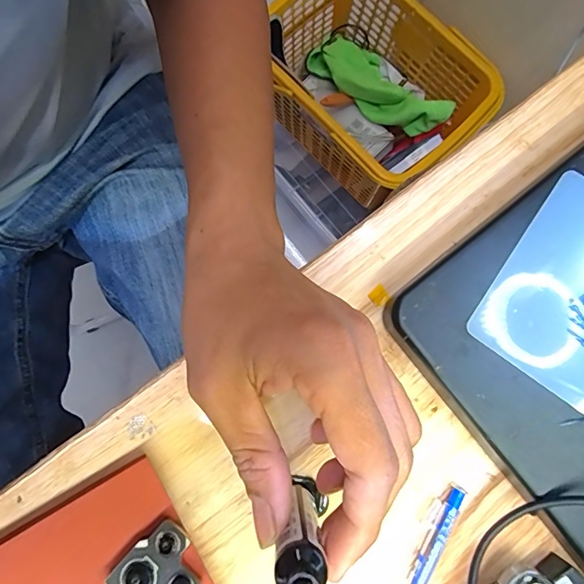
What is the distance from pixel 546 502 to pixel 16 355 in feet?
1.44

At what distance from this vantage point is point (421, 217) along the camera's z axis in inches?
9.86

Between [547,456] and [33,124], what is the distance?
15.40 inches

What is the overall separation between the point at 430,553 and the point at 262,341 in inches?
5.77

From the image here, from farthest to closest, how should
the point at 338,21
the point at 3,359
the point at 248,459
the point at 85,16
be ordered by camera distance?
the point at 338,21, the point at 3,359, the point at 85,16, the point at 248,459

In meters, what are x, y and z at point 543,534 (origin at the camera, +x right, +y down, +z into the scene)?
(0.128, 0.123, 0.229)

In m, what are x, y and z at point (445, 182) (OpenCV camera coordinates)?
(0.089, -0.063, 0.252)

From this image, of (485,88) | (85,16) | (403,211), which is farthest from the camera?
(485,88)

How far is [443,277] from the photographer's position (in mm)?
225

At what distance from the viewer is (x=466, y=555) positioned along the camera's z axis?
0.743 feet

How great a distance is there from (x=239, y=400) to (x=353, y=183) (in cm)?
65.9

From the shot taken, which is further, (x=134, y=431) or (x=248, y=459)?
(x=134, y=431)

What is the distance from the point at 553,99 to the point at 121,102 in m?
0.34

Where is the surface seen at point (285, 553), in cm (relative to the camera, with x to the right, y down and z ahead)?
(-0.2, 9.0, 15.4)

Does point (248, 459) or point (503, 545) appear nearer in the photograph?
point (248, 459)

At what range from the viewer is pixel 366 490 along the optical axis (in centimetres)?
14.9

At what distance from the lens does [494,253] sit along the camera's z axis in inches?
8.99

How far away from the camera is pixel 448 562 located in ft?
0.74

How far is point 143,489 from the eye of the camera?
0.22m

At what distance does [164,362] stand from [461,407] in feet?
0.77

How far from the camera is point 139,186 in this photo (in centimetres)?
36.1

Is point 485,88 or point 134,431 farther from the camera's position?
point 485,88

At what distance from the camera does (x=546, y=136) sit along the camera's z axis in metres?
0.26
